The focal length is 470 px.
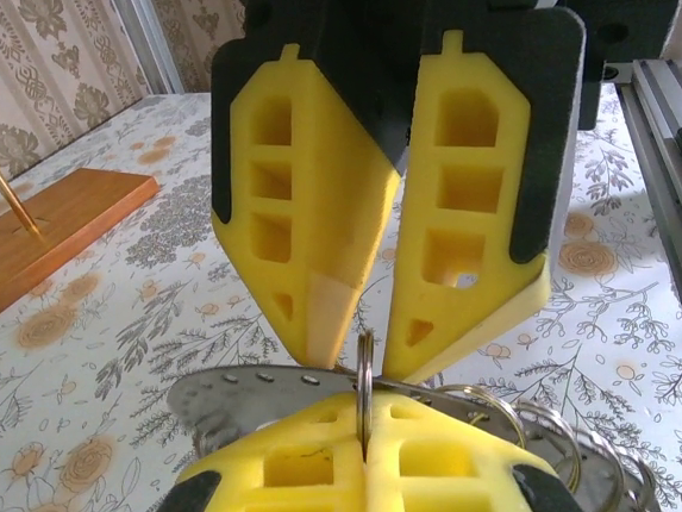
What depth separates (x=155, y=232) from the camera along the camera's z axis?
438 millimetres

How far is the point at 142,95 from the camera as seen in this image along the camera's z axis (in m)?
0.796

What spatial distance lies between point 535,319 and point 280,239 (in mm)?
227

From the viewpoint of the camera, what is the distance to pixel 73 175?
52.9cm

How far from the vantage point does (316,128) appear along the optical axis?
0.306ft

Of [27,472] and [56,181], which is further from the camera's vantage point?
[56,181]

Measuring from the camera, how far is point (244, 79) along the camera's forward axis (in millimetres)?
98

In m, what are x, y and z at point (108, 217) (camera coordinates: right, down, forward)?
(-0.224, -0.038, 0.453)

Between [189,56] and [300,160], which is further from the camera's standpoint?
[189,56]

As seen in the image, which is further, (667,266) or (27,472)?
(667,266)

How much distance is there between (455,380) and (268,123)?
0.205 metres

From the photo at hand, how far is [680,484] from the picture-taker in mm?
200

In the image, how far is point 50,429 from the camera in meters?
0.283

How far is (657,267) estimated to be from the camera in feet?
0.982

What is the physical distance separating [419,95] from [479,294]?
37mm

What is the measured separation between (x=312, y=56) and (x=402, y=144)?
5.1 cm

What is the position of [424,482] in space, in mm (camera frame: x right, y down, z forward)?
(11, 30, 61)

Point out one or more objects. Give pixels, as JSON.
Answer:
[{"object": "keyring", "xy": [363, 367]}]
